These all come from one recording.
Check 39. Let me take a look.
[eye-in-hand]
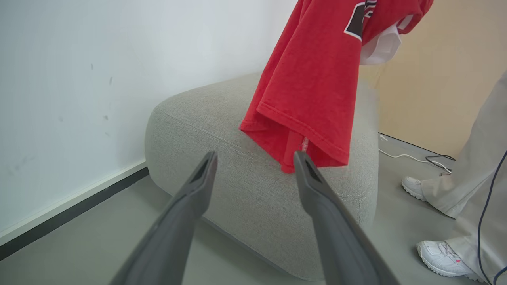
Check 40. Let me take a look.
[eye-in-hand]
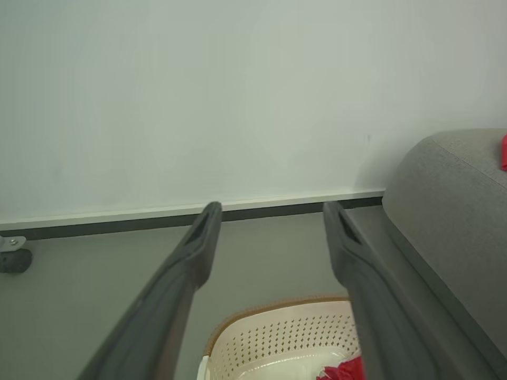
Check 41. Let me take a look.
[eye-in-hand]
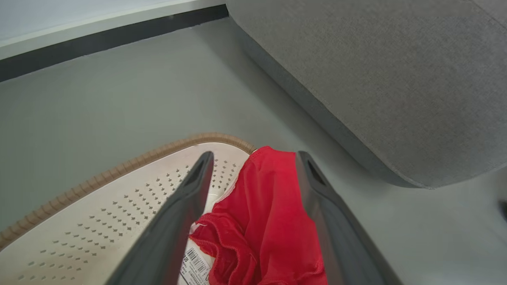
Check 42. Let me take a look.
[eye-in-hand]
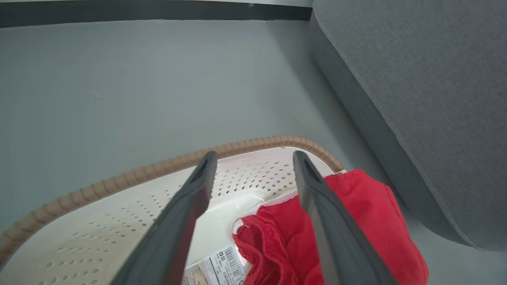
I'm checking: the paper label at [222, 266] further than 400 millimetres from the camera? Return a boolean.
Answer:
false
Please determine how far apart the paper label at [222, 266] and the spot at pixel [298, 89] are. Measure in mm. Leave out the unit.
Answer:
379
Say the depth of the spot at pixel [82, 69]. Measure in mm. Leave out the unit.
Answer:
290
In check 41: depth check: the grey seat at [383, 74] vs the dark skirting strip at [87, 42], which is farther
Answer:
dark skirting strip
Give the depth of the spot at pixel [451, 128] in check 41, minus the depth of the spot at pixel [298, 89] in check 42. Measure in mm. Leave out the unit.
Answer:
-184
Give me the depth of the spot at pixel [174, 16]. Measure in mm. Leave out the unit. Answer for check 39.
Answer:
537
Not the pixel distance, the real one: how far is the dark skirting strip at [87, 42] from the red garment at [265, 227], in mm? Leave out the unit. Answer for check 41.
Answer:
500
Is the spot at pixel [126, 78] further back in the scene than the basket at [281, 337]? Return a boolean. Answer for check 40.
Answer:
true
